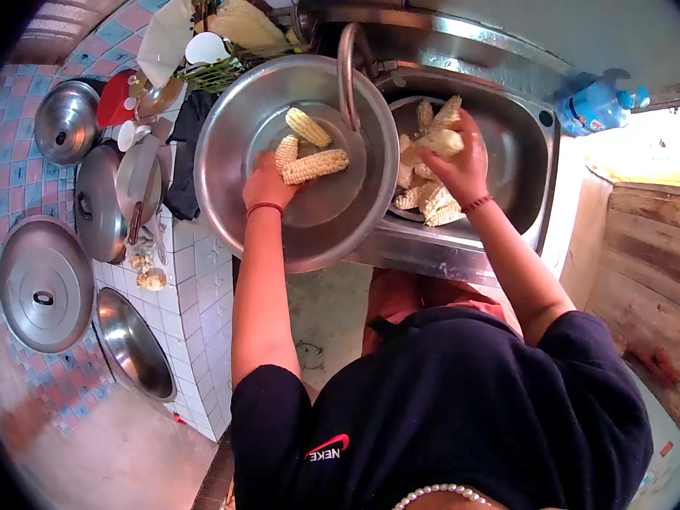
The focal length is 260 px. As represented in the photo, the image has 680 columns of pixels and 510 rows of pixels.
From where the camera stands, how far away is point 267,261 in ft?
1.263

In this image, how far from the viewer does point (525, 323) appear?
0.318 metres

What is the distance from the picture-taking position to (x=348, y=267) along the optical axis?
1.403 metres

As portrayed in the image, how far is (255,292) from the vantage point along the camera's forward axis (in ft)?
1.165

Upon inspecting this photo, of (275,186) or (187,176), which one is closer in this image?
(275,186)

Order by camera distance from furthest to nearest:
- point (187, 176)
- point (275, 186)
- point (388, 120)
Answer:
point (187, 176), point (275, 186), point (388, 120)

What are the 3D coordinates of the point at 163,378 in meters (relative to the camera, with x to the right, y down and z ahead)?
(-0.831, 0.562, 0.908)

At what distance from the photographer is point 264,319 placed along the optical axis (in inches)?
13.28

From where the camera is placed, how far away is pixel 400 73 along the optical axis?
0.432 meters

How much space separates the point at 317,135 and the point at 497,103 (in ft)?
1.597

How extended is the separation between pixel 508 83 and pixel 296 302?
148.2cm

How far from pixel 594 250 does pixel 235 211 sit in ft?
6.299

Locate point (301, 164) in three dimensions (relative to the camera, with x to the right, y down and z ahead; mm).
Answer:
(-70, -163, 453)

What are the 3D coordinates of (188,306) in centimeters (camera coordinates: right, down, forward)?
(-49.5, 16.5, 74.0)

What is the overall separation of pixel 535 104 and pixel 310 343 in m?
1.543

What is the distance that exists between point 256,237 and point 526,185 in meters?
0.598

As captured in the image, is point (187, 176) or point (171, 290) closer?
point (187, 176)

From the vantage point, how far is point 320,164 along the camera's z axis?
17.92 inches

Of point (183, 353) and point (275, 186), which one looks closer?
point (275, 186)

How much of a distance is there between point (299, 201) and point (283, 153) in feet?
0.432

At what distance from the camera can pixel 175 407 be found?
0.835 m

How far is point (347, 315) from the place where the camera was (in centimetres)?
140.6

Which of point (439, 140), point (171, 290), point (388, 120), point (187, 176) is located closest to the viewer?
point (439, 140)
